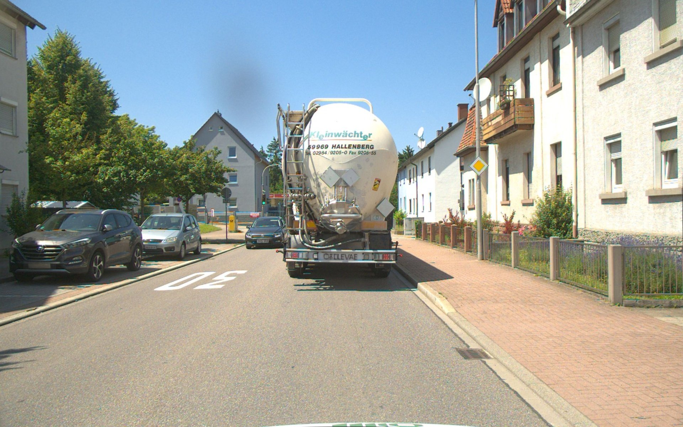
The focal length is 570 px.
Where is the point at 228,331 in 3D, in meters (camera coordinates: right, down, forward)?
(-1.55, 1.51, 7.54)

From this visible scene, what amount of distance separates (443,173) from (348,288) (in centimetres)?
3135

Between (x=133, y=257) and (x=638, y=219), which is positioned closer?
(x=638, y=219)

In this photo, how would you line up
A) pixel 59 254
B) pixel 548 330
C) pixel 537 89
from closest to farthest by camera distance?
pixel 548 330 < pixel 59 254 < pixel 537 89

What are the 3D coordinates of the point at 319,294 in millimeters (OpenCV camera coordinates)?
(-532, 1557, 11069)

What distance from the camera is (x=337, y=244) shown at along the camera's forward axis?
38.9ft

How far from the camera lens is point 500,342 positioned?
6.95 m

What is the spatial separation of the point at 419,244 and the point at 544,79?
8.72 meters

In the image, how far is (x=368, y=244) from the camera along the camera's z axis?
11.9 m

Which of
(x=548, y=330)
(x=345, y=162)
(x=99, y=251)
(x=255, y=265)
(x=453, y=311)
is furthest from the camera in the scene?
(x=255, y=265)

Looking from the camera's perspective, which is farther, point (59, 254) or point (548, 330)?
point (59, 254)

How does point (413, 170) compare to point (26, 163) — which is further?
point (413, 170)

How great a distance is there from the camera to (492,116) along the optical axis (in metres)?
23.8

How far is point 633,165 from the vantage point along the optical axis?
1416 centimetres

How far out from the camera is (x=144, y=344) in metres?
7.01

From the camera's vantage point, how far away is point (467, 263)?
16.0 m

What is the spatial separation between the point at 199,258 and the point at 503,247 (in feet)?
36.9

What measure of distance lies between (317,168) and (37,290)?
649 cm

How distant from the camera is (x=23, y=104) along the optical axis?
21.5m

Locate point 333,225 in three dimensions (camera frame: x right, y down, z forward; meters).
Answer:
(-0.27, 0.29, 11.93)

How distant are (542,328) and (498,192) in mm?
18930

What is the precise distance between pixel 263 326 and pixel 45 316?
13.3 feet

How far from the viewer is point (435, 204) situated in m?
42.5
